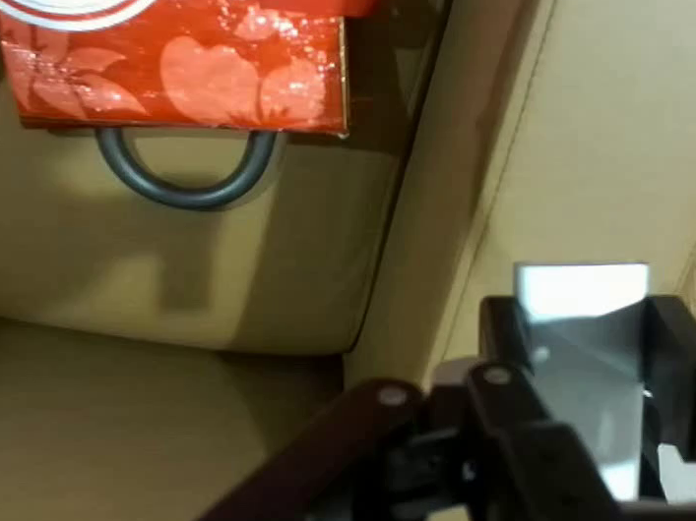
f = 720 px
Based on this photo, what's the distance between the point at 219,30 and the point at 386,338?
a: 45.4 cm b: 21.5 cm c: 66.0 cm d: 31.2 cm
b

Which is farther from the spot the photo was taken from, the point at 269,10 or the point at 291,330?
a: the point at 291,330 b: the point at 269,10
a

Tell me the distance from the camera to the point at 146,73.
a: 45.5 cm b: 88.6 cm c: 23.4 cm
a

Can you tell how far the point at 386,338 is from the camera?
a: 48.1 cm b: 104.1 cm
a

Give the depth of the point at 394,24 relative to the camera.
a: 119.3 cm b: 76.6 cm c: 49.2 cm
c

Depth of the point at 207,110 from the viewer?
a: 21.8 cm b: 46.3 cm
b

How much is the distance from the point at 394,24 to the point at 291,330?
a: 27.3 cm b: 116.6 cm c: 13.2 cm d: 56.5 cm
a

